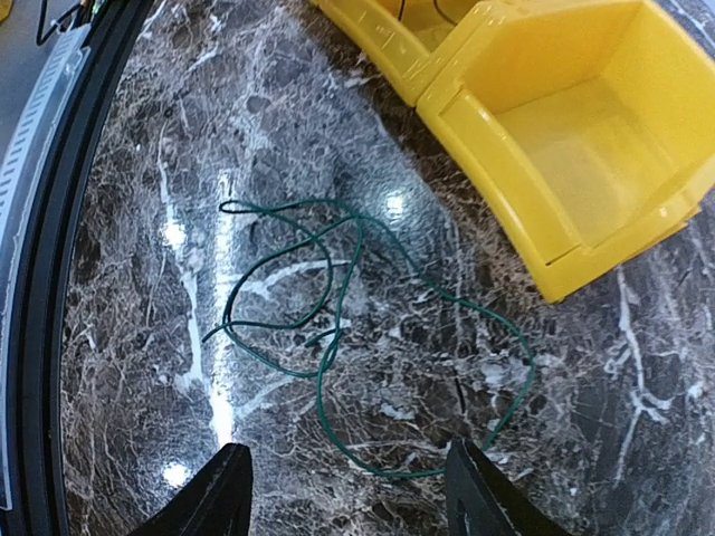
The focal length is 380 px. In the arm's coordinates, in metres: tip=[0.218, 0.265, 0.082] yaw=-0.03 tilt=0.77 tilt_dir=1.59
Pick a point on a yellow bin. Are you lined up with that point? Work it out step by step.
Yellow bin: at (572, 106)
Going straight down, the gripper lands at: (357, 433)
Gap right in the image ~ 0.147 m
Gap up in the image ~ 0.188 m
Image right, in the arm's axes = (cos(yaw), sin(yaw)) = (cos(-0.03), sin(-0.03)) = (1.000, -0.030)
Image up, in the arm's axes = (-sin(yaw), cos(yaw)) = (0.030, 1.000)
Move = gap right * image right + gap up * image up = 0.147 * (1.000, -0.030) + 0.188 * (0.030, 1.000) = (0.153, 0.184) m
New position = tip + move = (0.218, 0.265) + (0.153, 0.184) = (0.371, 0.449) m
Distance to move = sqrt(0.153**2 + 0.184**2) = 0.239 m
Lined up (within 0.02 m)? 0.239 >= 0.02, so no
